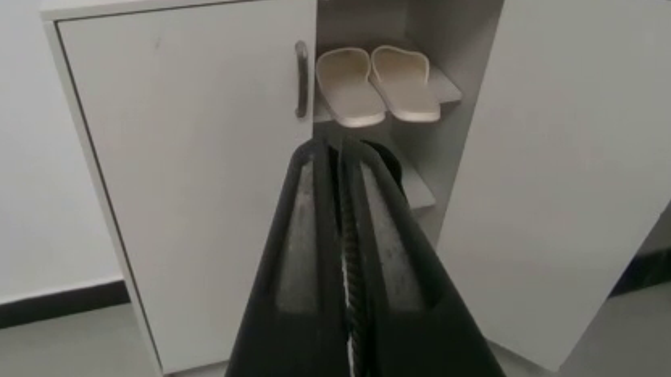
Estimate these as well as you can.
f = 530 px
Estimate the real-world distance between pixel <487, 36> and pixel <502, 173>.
Straight line: 17.0 cm.

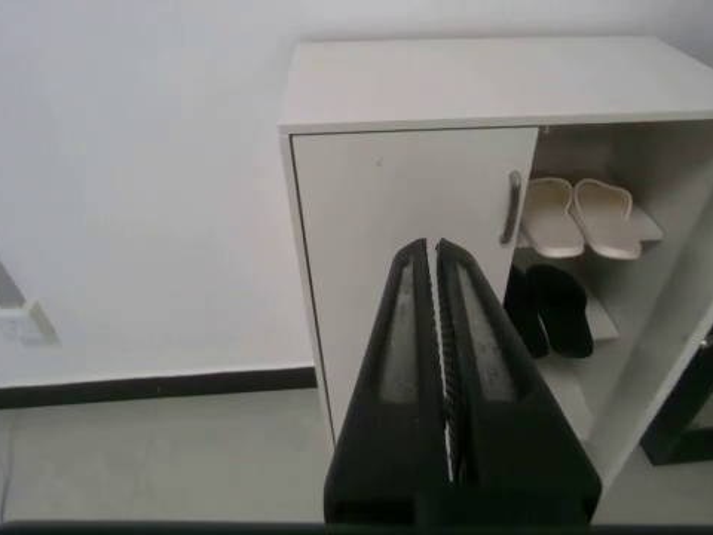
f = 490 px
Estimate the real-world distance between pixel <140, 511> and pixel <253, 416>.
Straight line: 24.4 cm.

